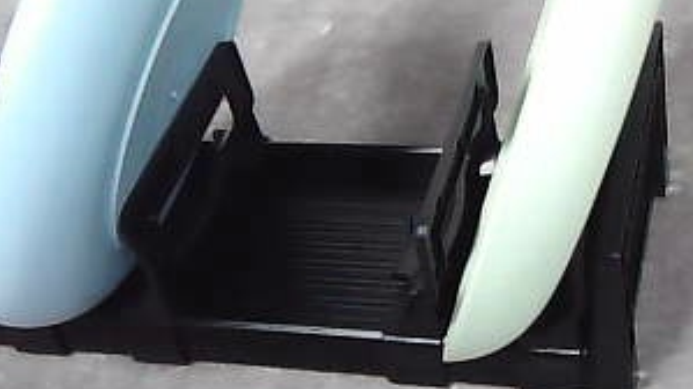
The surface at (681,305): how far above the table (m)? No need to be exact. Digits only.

0.00

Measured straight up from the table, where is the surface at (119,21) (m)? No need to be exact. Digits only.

0.15

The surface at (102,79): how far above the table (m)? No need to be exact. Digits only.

0.14

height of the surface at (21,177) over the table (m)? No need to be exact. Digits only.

0.13

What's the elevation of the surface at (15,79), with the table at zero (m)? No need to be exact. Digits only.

0.15

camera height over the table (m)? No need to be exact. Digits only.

0.31

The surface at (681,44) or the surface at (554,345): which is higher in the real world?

surface at (554,345)

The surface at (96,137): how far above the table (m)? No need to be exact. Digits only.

0.12

